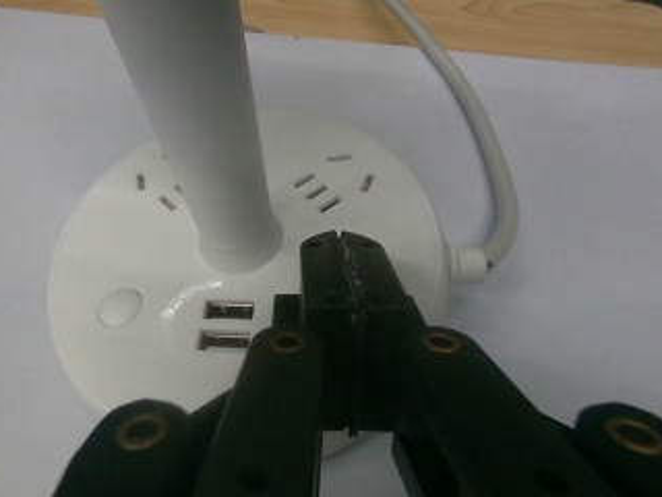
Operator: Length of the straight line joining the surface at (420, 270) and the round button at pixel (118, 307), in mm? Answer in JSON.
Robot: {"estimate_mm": 83}
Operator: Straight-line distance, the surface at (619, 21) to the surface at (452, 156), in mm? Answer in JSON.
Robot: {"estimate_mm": 172}
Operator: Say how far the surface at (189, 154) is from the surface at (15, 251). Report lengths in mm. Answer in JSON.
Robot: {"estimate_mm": 119}
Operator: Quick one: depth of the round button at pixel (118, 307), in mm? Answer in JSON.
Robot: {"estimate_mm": 118}
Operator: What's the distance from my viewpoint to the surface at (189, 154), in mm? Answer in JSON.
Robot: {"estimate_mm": 90}
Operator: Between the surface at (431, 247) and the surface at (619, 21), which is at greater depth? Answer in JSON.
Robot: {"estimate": "surface at (619, 21)"}
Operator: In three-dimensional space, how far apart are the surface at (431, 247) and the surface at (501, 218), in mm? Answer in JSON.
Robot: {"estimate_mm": 45}
